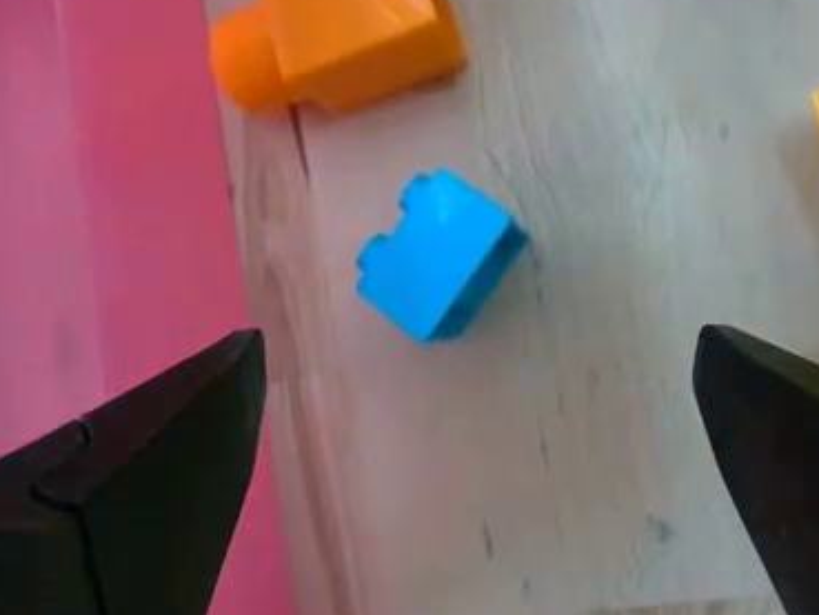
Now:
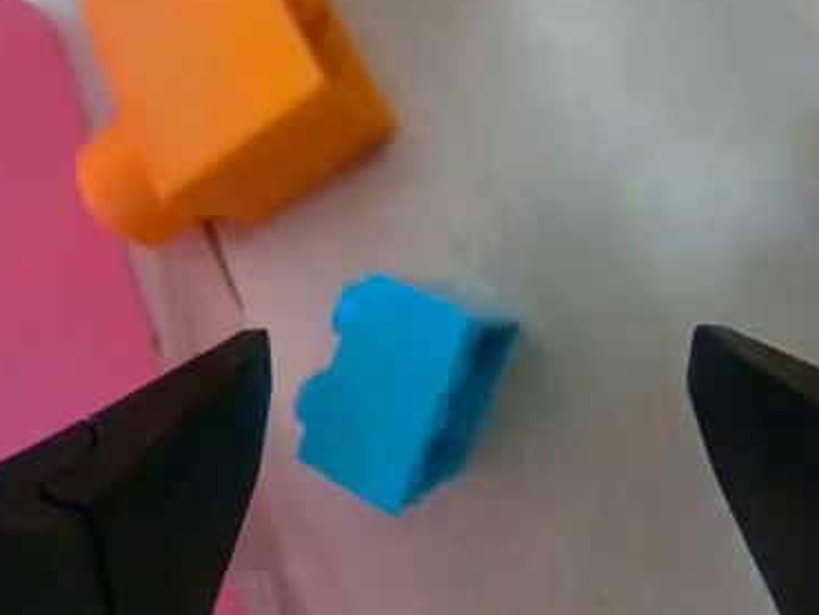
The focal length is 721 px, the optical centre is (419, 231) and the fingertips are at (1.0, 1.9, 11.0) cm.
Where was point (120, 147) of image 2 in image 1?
[256, 31]
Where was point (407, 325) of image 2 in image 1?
[461, 213]
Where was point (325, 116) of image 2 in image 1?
[425, 45]
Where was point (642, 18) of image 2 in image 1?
[675, 26]
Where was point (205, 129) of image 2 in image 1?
[332, 33]
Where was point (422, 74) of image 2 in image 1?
[494, 25]
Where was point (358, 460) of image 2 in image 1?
[402, 303]
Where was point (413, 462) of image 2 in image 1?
[442, 314]
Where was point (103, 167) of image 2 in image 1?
[237, 42]
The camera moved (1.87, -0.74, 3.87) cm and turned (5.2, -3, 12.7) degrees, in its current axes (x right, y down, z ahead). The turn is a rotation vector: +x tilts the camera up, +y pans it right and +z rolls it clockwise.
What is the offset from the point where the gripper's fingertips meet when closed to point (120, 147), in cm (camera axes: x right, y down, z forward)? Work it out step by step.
In image 1: (256, 31)
Lens distortion: small
Corrected for the turn = (256, 31) rotated by (-5.2, 3, -12.7) degrees = (266, 136)
Shift in x = 266 - 120 = 146 px
Pixels from centre = 266 - 419 = -153 px
Depth = (focal length * move right - pixels from centre * move ahead) / shift = (721 * 1.87 - (-153) * 3.87) / 146 = (1348.27 - (-592.11)) / 146 = 1940.38 / 146 = 13.3 cm
Right of the camera = (x - centre x) * depth / focal length = (120 - 419) * 13.3 / 721 = -5.5 cm
Down from the camera = (y - centre y) * depth / focal length = (147 - 231) * 13.3 / 721 = -1.5 cm
Offset = (right, down, depth) - fingertips = (-5.5, -1.5, 13.3) - (1.0, 1.9, 11.0) = (-6.5, -3.4, 2.3) cm
Would the fingertips close on that exact spot? no
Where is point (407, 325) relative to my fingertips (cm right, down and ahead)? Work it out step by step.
In image 1: (461, 213)
Lens distortion: small
Corrected for the turn = (461, 213) rotated by (-5.2, 3, -12.7) degrees = (501, 265)
Shift in x = 501 - 407 = 94 px
Pixels from centre = 501 - 419 = 82 px
Depth = (focal length * move right - pixels from centre * move ahead) / shift = (721 * 1.87 - 82 * 3.87) / 94 = (1348.27 - 317.34) / 94 = 1030.93 / 94 = 11.0 cm
Right of the camera = (x - centre x) * depth / focal length = (407 - 419) * 11.0 / 721 = -0.2 cm
Down from the camera = (y - centre y) * depth / focal length = (325 - 231) * 11.0 / 721 = 1.4 cm
Offset = (right, down, depth) - fingertips = (-0.2, 1.4, 11.0) - (1.0, 1.9, 11.0) = (-1.2, -0.5, 0.0) cm
Would the fingertips close on that exact spot? yes
